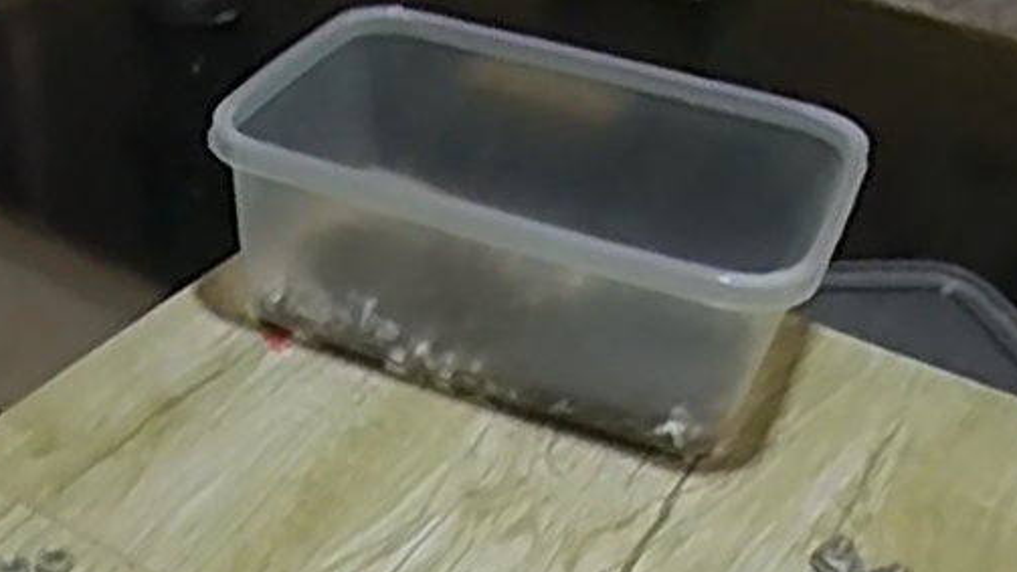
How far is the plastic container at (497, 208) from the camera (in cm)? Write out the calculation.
Endpoints: (212, 116), (811, 296)
Actual size ≈ 27.3 cm
Apparent size = √((811 - 212)² + (296 - 116)²) = 625 px
Focal length ≈ 1330 px
Depth = focal length × actual size / apparent size = 1330 × 27.3 / 625 = 58.1 cm
